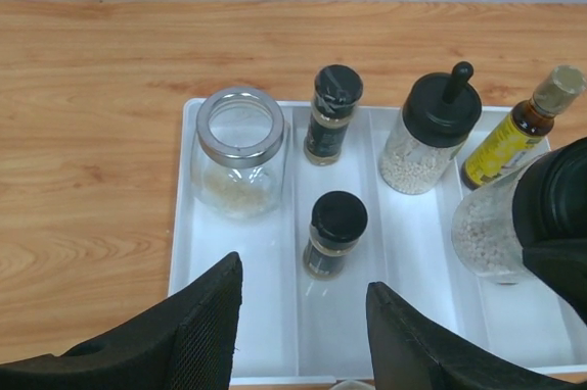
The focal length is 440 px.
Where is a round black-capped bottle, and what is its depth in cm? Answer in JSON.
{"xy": [336, 80], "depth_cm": 36.7}
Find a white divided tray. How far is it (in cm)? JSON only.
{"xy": [301, 335], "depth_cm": 38.9}
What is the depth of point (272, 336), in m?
0.387
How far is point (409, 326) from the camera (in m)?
0.102
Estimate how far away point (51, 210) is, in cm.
41.7
